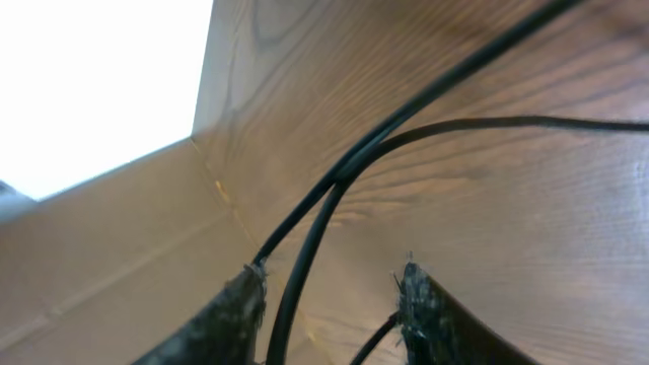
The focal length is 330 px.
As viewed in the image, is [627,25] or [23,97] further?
[23,97]

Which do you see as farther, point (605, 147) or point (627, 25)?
point (605, 147)

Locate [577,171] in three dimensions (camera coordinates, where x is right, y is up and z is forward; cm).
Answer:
(15.8, 0.5, 20.1)

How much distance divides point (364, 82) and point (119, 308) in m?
0.71

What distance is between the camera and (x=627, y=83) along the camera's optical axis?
16.5 centimetres

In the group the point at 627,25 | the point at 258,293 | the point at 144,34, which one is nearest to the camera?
the point at 258,293

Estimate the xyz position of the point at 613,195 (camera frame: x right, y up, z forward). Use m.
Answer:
(0.172, -0.008, 0.192)

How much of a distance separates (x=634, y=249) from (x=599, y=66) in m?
0.11

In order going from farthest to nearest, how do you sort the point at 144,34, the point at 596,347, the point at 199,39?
1. the point at 199,39
2. the point at 144,34
3. the point at 596,347

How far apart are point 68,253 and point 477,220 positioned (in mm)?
787

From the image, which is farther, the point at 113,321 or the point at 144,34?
the point at 113,321

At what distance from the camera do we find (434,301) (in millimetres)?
72

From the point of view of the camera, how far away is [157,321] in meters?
0.72

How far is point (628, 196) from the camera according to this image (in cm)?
18.7

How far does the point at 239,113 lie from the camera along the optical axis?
1.789 feet

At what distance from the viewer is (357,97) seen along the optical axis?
0.32 m

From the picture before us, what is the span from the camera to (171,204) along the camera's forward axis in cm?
79.3

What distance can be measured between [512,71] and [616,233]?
118mm

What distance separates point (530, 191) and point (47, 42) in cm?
53.6

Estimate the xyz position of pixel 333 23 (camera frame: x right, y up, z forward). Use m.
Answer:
(0.011, 0.141, 0.295)

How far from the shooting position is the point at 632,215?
190 millimetres

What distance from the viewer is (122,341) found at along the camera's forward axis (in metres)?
0.68

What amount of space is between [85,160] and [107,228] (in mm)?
155
